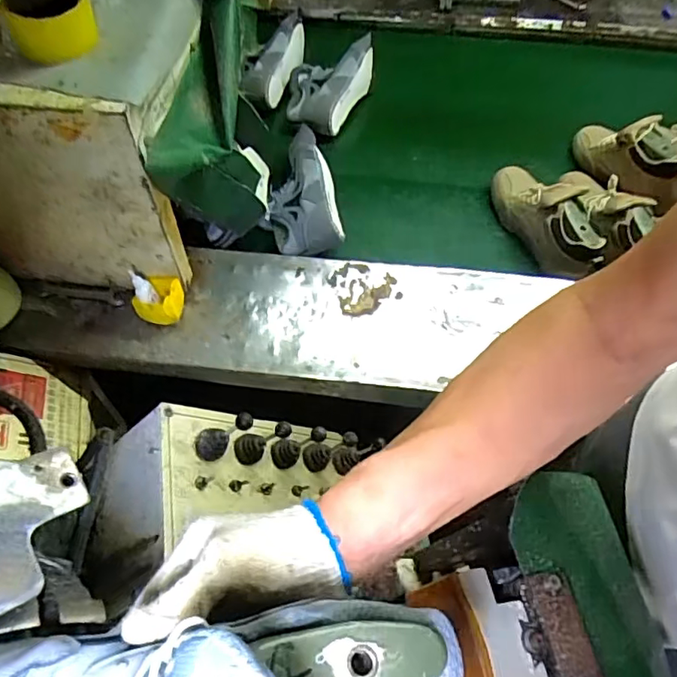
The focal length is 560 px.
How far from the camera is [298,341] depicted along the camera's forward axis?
2.839 ft

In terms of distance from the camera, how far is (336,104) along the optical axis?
1096mm

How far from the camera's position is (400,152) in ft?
3.847

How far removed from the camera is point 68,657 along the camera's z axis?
0.294 metres

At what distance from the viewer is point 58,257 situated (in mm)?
838

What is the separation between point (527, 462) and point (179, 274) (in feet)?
2.047

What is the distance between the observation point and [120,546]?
672mm

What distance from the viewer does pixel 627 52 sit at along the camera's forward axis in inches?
51.55

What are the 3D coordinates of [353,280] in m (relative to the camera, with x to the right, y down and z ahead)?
(0.024, -0.095, 0.922)

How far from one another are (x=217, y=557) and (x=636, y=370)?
11.73 inches

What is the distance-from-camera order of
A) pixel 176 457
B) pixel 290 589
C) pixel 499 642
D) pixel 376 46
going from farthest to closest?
pixel 376 46, pixel 176 457, pixel 499 642, pixel 290 589

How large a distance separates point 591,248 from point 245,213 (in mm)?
577

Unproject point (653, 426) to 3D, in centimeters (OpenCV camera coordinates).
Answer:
(28.9, 8.1, 52.1)

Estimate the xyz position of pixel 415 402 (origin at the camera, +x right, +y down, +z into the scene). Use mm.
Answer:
(115, 98, 852)

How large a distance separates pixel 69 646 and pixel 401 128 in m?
1.272

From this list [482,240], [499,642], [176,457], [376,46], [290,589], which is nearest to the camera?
[290,589]

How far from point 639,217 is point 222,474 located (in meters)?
0.779

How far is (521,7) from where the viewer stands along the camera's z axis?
1278 mm

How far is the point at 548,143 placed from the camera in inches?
52.39

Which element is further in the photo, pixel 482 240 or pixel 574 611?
pixel 482 240

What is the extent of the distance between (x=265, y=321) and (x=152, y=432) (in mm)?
269

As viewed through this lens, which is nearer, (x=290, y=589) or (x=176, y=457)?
(x=290, y=589)

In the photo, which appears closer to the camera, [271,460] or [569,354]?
[569,354]
